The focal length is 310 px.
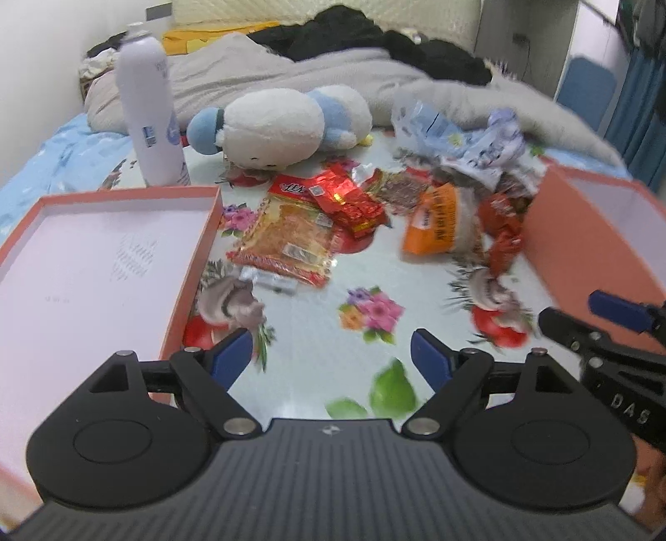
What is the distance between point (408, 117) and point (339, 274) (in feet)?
1.158

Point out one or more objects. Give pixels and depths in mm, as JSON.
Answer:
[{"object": "flat orange-red packet", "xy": [287, 241], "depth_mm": 314}, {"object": "tall white bottle", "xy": [145, 107], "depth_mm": 254}, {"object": "orange bag", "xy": [441, 221], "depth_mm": 303}, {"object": "white-and-blue plush toy", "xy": [283, 125], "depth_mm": 339}]

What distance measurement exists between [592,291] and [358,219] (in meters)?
0.268

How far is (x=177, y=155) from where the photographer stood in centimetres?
32.2

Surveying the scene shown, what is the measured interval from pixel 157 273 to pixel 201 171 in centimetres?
19.9

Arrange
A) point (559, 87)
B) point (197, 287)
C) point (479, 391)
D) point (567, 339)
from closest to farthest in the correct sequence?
point (479, 391) < point (567, 339) < point (197, 287) < point (559, 87)

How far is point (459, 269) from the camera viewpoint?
31.7cm

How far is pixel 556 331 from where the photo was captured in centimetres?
14.3

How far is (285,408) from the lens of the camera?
203mm

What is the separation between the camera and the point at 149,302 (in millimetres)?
251

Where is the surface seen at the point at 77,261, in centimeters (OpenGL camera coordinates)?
(-29.5, -0.1, -27.0)

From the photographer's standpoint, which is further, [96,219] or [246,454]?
[96,219]

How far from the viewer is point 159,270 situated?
0.277 m

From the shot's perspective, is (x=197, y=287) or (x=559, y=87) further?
(x=559, y=87)

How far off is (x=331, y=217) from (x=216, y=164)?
21.0 cm

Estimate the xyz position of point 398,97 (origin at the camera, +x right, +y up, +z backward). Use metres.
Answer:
(0.115, 0.287, -0.485)

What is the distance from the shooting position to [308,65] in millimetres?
562

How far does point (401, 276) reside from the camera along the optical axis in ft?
0.994
